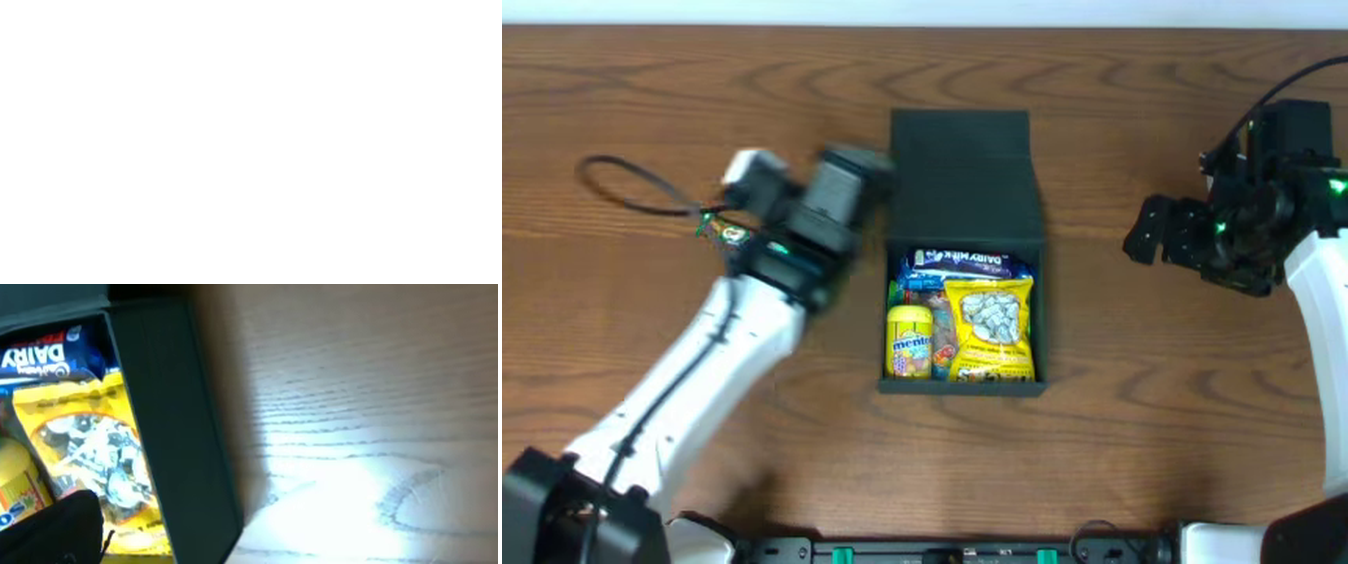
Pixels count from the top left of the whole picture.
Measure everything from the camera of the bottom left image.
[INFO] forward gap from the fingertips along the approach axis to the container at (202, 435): 0.163 m
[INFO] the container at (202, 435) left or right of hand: Left
